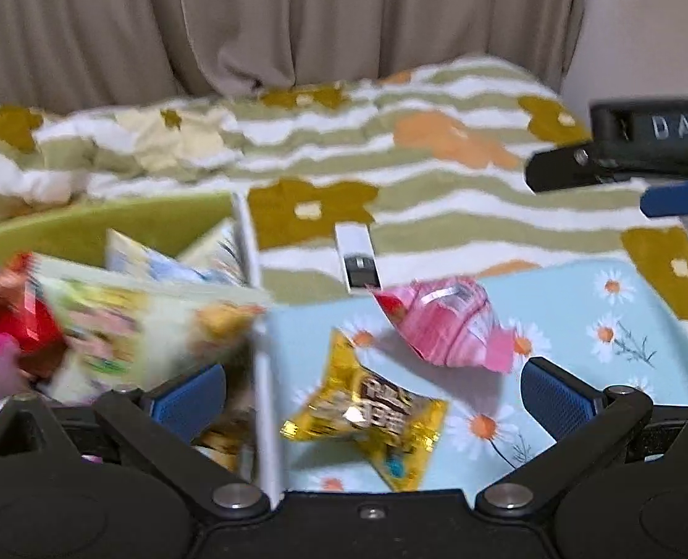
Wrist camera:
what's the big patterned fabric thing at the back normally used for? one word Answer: sleeping
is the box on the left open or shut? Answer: open, with packets inside
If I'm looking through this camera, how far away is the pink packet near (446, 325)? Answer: 33.6 centimeters
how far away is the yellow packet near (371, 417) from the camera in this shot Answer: 28.2 centimeters
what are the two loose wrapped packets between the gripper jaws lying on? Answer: They're on a light blue surface printed with white daisies.
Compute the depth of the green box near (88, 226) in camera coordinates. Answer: 33.5 centimeters
